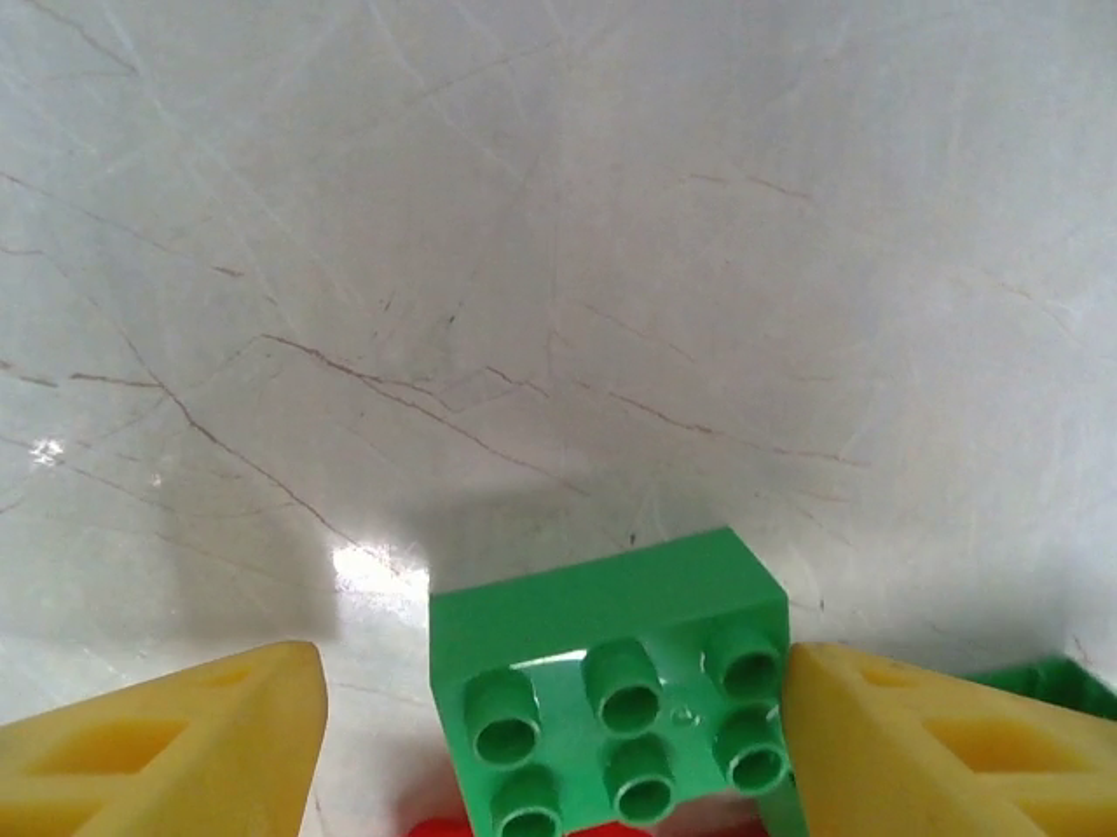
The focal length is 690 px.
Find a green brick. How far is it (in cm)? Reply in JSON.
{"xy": [606, 689], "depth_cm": 8.5}
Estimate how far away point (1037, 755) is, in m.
0.065
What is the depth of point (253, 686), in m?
0.076
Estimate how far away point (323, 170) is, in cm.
8.1
